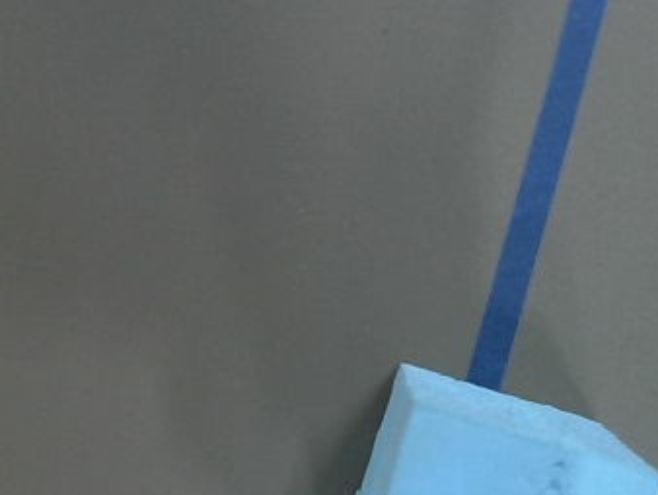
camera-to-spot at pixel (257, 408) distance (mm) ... 250
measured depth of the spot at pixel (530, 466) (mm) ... 188
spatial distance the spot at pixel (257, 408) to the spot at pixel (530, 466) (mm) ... 88
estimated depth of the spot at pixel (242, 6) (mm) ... 248
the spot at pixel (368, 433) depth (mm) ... 248
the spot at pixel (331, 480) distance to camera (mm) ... 249
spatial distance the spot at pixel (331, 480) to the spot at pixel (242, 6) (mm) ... 131
